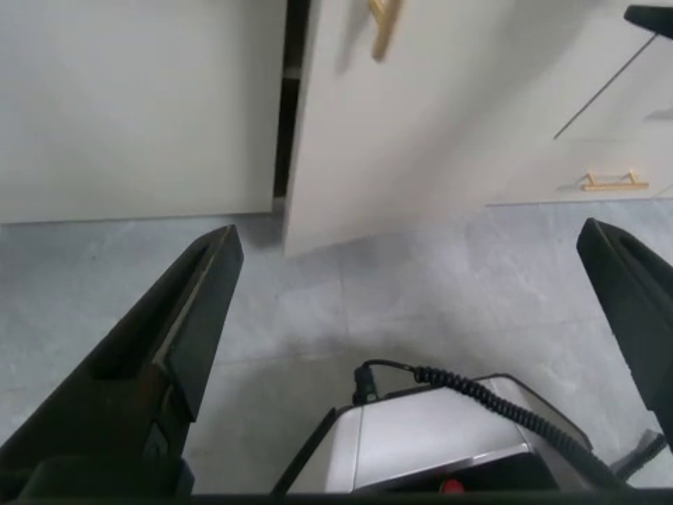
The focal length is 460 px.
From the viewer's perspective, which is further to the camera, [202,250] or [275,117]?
[275,117]

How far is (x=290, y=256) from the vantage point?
844 mm

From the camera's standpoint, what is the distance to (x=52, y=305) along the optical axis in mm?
756

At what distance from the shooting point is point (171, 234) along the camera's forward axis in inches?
32.39

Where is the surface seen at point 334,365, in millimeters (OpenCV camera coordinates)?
(0, 199, 796)

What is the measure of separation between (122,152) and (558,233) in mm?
876

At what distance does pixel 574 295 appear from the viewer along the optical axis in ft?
3.095

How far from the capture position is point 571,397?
86.3 cm

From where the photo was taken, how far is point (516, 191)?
0.856 meters

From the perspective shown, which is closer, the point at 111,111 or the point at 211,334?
the point at 211,334

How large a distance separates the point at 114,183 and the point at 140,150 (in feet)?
0.289

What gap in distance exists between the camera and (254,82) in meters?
0.490

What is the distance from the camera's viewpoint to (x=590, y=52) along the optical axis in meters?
0.487

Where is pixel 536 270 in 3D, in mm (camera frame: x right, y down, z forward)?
(436, 39, 943)

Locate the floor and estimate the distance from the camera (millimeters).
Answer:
(394, 293), 858 millimeters

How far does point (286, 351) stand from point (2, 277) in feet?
1.516

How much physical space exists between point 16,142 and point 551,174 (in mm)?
801
